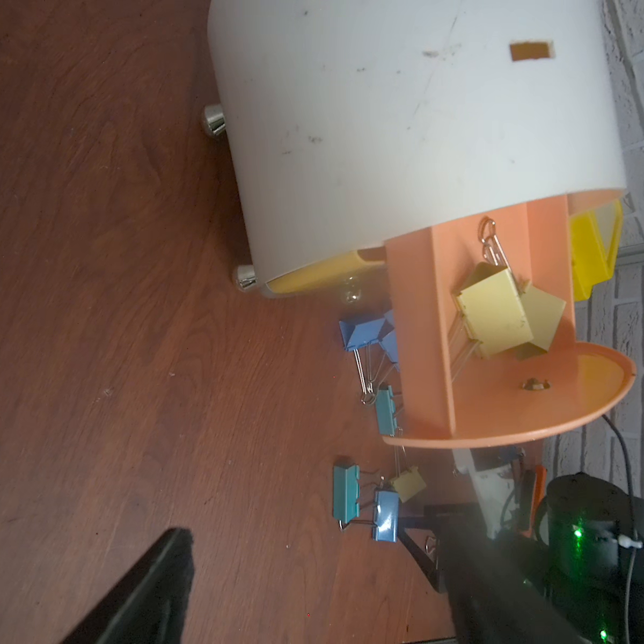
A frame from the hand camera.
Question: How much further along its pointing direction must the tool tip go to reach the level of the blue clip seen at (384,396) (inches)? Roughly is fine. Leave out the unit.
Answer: 11

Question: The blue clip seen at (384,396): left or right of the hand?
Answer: right

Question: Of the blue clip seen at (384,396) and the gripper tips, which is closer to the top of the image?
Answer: the blue clip seen at (384,396)

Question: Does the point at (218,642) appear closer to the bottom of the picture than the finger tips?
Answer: yes

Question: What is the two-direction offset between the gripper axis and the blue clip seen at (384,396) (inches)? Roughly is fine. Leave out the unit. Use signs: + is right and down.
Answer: (3, 7)

